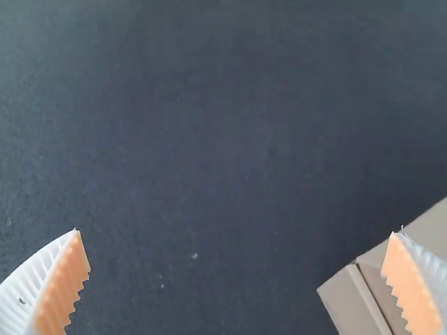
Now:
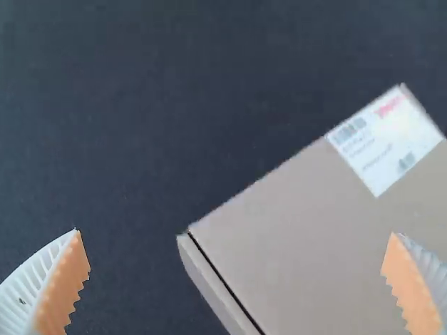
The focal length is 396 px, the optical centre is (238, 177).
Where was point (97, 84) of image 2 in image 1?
[239, 107]
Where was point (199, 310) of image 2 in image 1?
[324, 327]
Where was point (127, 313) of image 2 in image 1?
[259, 327]
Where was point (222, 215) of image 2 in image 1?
[383, 254]
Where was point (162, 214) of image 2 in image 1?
[301, 241]
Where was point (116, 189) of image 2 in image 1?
[259, 213]
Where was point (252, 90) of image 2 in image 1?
[381, 135]
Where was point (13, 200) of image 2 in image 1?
[145, 210]
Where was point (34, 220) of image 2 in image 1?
[170, 233]
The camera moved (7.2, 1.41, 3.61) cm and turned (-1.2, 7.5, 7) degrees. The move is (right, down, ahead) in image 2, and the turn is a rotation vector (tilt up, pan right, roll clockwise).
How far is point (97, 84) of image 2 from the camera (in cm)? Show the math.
In image 1: (239, 107)
Lens distortion: too large to triangulate
Estimated depth ≈ 32.3 cm
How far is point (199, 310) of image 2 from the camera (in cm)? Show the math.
In image 1: (324, 327)
Lens distortion: too large to triangulate
Estimated depth ≈ 26.3 cm
